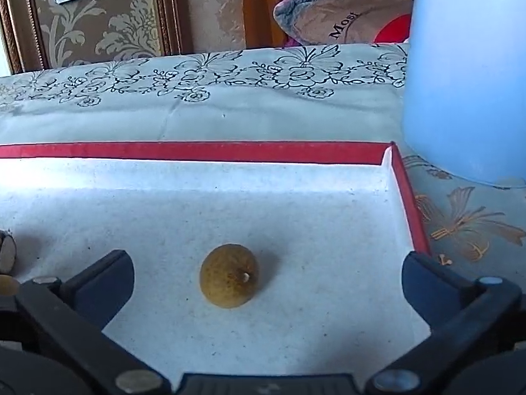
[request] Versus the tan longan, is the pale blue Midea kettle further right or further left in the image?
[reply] right
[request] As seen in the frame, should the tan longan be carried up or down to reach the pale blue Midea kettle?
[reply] up
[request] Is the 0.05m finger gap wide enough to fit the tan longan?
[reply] yes
